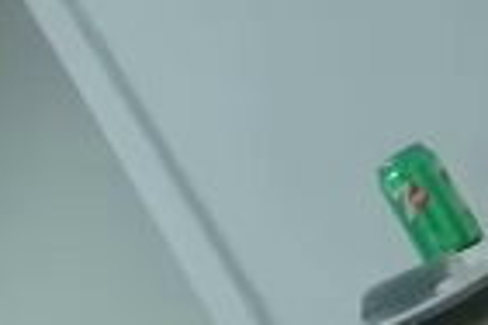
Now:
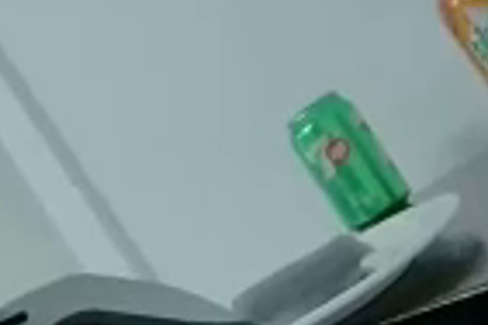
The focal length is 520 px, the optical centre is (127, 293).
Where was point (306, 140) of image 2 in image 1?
[392, 184]
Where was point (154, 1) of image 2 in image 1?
[263, 42]
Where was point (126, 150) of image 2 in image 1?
[233, 174]
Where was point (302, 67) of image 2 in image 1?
[396, 110]
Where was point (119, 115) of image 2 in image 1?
[228, 143]
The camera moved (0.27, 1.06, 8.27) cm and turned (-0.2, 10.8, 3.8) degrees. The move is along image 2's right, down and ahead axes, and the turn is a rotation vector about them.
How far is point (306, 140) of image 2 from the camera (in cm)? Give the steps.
Match in image 1: (392, 184)
Lens distortion: too large to triangulate
Depth: about 41.5 cm
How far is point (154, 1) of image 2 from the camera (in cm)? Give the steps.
Match in image 1: (263, 42)
Lens distortion: too large to triangulate
Depth: about 61.1 cm
